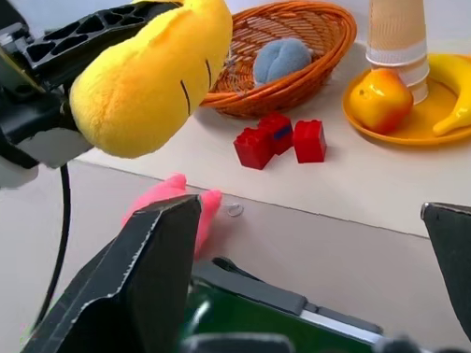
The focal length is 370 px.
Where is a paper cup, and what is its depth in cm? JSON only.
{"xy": [397, 20], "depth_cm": 38.9}
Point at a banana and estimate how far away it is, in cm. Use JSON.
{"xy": [451, 71], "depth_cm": 43.3}
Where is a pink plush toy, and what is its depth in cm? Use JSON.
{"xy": [173, 188], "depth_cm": 37.3}
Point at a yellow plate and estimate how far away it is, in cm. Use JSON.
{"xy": [414, 132], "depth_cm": 41.2}
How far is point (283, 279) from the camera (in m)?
0.32
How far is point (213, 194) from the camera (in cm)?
36.1
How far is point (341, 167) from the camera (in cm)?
40.8
